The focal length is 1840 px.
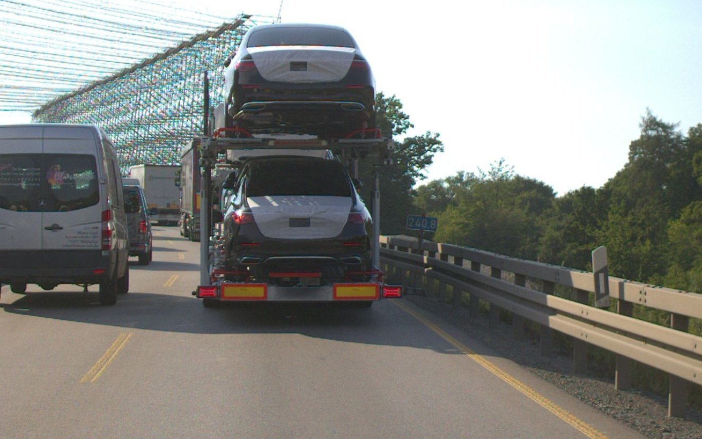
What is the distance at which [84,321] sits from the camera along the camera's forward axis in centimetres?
2333

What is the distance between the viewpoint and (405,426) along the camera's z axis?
42.1 ft

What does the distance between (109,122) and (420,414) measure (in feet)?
43.3

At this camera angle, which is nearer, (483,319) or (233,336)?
(233,336)

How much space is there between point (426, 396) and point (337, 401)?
946 mm

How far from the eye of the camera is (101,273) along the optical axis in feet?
84.2

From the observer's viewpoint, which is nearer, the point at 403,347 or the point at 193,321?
the point at 403,347

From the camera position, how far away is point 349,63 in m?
22.1

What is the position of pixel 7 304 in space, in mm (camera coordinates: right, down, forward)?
(-5002, 1224, 26669)

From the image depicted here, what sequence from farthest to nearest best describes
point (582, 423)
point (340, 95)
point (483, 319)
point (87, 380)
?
point (483, 319) > point (340, 95) > point (87, 380) > point (582, 423)

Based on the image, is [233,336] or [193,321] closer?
[233,336]

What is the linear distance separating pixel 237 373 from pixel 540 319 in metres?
6.09

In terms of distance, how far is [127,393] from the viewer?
14926mm

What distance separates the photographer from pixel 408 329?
2251cm

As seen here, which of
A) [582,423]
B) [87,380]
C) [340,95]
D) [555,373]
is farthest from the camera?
[340,95]

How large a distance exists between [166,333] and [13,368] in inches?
192

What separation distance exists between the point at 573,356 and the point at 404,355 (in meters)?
2.20

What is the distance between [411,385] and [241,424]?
3.24 meters

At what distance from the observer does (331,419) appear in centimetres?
1325

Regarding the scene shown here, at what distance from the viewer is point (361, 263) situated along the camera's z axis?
22.2 m

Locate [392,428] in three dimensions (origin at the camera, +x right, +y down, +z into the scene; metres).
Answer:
(0.29, 1.43, 12.68)

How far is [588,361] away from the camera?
19622mm

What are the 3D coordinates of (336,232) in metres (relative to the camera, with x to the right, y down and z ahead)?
(-0.18, 0.15, 22.10)
